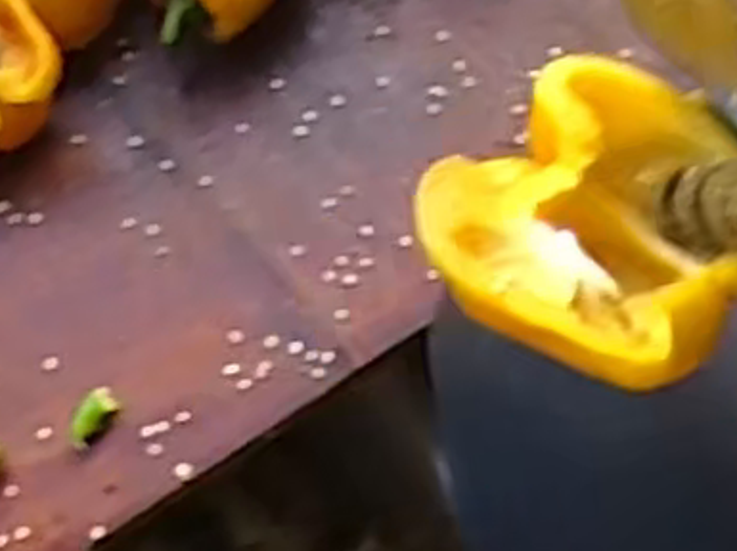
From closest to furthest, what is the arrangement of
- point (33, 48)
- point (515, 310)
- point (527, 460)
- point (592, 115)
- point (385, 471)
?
point (515, 310), point (592, 115), point (527, 460), point (33, 48), point (385, 471)

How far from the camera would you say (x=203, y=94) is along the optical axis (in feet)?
1.939

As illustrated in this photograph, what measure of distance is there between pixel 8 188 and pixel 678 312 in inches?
12.55

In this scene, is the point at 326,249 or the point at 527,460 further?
the point at 326,249

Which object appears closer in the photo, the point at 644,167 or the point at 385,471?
the point at 644,167

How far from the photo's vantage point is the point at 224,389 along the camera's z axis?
52.0 centimetres

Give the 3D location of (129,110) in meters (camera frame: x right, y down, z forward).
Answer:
(-0.104, -0.072, 0.586)

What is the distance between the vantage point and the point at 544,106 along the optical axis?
387 millimetres

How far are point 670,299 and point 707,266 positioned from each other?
23mm

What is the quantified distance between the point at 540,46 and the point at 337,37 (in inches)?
3.56

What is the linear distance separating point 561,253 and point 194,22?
28.6cm

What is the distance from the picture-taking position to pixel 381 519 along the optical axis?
71.7 centimetres

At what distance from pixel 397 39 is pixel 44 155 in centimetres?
16.3

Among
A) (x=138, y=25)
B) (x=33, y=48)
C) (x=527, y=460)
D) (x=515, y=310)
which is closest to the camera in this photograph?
(x=515, y=310)

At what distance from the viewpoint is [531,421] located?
0.457 metres

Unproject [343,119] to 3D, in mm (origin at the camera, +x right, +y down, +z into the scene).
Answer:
(-11, -67, 583)

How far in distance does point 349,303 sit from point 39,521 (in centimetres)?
14.6

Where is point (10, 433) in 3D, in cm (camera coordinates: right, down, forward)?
(-13.7, 6.0, 51.1)

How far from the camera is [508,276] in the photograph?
350 mm

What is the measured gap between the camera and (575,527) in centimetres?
44.6

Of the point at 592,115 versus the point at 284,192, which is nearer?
the point at 592,115

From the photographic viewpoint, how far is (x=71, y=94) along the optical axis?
588 mm

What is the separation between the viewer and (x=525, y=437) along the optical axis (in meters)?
0.463
